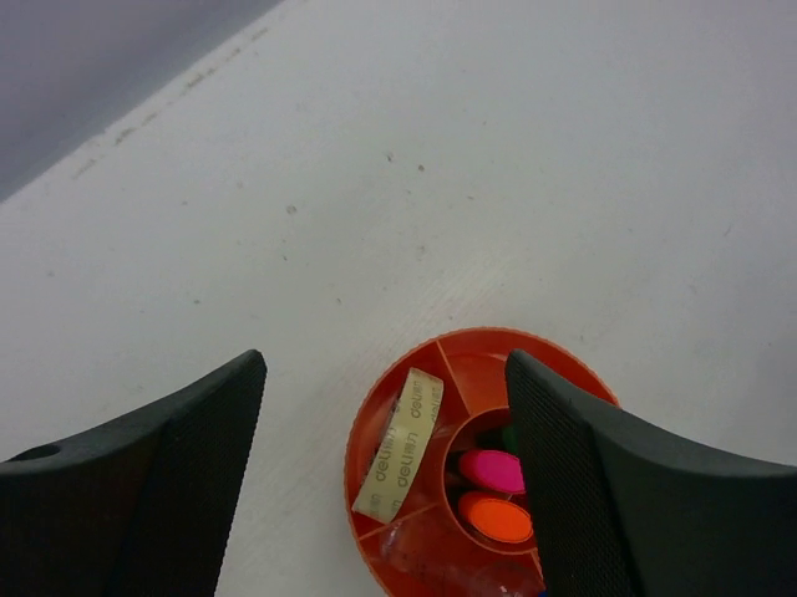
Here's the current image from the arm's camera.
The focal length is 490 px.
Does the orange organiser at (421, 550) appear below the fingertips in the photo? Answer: yes
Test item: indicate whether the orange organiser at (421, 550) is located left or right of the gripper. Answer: right
